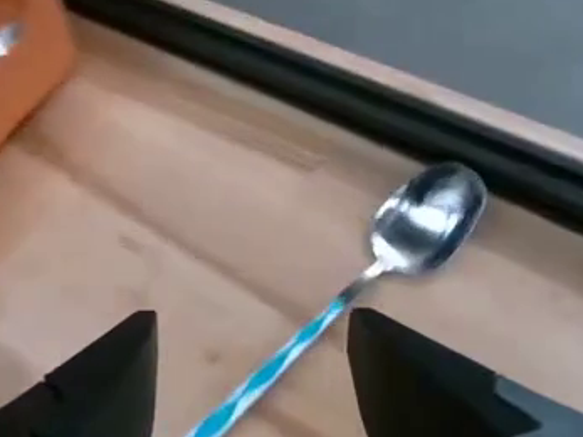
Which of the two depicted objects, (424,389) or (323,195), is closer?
(424,389)

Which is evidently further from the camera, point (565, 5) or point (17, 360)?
point (565, 5)

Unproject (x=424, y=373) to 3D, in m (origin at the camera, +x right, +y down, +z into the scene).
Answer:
(0.018, 0.022, 0.079)

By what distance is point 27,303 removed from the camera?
0.836 feet

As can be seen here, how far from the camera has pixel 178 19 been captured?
31.1 centimetres

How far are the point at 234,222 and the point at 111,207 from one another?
2.62 inches

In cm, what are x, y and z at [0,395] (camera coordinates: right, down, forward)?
(-13.6, 8.3, 23.5)

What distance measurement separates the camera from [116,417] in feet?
0.23

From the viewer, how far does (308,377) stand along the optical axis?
0.23m

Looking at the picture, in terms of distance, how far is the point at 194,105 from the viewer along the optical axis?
0.978 feet

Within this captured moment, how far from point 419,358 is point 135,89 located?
26.6cm

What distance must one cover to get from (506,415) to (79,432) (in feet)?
0.16

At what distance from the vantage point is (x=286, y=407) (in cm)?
22.5

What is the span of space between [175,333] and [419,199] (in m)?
0.12

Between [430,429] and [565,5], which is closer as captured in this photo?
[430,429]

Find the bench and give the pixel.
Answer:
[163, 222]

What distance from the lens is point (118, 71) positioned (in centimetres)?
31.4

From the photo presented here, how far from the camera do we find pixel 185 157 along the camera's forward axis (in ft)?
0.93
